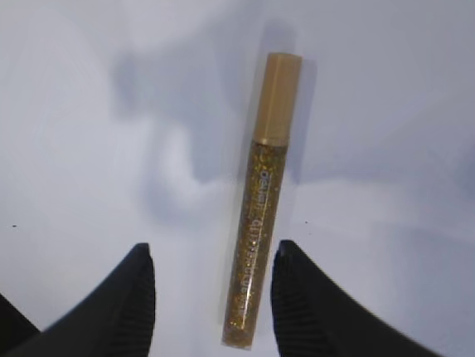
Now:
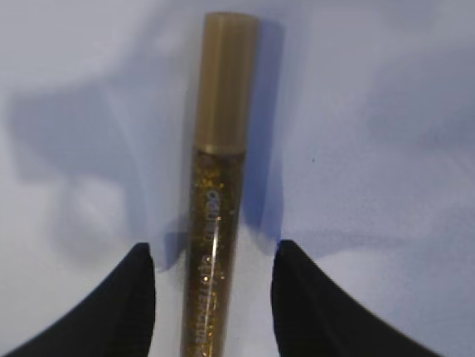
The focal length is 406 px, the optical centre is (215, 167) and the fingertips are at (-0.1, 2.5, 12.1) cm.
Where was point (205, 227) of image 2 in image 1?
[257, 198]
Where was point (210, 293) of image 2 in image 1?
[255, 250]
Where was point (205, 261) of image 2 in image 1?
[254, 225]
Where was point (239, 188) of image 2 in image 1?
[282, 171]
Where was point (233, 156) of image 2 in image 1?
[279, 148]
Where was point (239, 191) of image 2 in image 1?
[282, 174]
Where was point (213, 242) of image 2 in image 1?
[261, 209]
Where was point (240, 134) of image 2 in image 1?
[285, 133]
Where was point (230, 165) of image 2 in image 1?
[277, 154]
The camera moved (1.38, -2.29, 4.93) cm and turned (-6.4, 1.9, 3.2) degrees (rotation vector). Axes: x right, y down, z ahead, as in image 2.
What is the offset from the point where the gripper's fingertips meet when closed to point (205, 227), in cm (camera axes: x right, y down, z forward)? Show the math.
In image 1: (257, 198)
Lens distortion: small
Corrected for the turn = (257, 198) rotated by (6.4, -1.9, -3.2) degrees = (244, 151)
Disparity in y = 151 − 227 = -76 px
Pixels from centre = 151 − 167 = -16 px
Depth = (focal length × move down − pixels from centre × move ahead) / disparity = (406 × (-2.29) − (-16) × 4.93) / (-76) = (-929.74 − (-78.88)) / (-76) = -850.86 / (-76) = 11.2 cm
Right of the camera = (x − centre x) × depth / focal length = (205 − 215) × 11.2 / 406 = -0.3 cm
Down from the camera = (y − centre y) × depth / focal length = (227 − 167) × 11.2 / 406 = 1.7 cm
Offset = (right, down, depth) − fingertips = (-0.3, 1.7, 11.2) − (-0.1, 2.5, 12.1) = (-0.2, -0.8, -0.9) cm
Between the fingers? maybe
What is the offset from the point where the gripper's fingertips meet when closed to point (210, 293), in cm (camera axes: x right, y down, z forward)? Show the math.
In image 1: (255, 250)
Lens distortion: small
Corrected for the turn = (255, 250) rotated by (6.4, -1.9, -3.2) degrees = (244, 202)
Disparity in y = 202 − 293 = -91 px
Pixels from centre = 202 − 167 = 35 px
Depth = (focal length × move down − pixels from centre × move ahead) / disparity = (406 × (-2.29) − 35 × 4.93) / (-91) = (-929.74 − 172.55) / (-91) = -1102.29 / (-91) = 12.1 cm
Right of the camera = (x − centre x) × depth / focal length = (210 − 215) × 12.1 / 406 = -0.1 cm
Down from the camera = (y − centre y) × depth / focal length = (293 − 167) × 12.1 / 406 = 3.8 cm
Offset = (right, down, depth) − fingertips = (-0.1, 3.8, 12.1) − (-0.1, 2.5, 12.1) = (0.0, 1.3, 0.0) cm
Between the fingers? maybe
